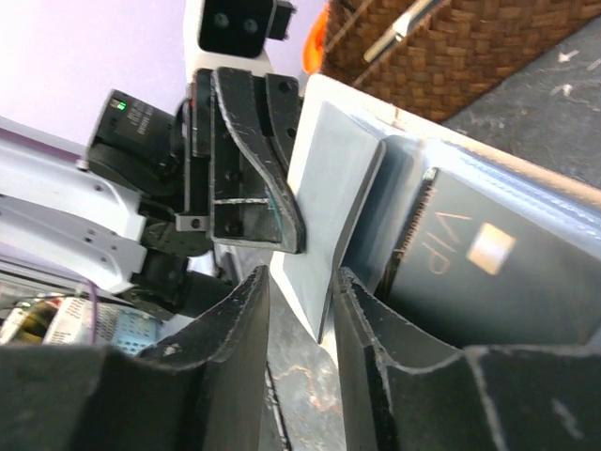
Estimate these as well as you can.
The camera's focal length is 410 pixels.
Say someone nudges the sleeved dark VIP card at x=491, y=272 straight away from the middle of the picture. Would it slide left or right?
Right
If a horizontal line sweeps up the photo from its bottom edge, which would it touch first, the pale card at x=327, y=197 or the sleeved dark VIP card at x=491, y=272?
The sleeved dark VIP card
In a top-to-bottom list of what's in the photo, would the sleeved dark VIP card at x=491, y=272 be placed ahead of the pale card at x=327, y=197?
No
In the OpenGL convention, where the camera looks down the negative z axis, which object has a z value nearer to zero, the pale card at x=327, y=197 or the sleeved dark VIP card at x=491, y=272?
The sleeved dark VIP card
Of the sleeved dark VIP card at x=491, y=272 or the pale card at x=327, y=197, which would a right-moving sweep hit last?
The sleeved dark VIP card
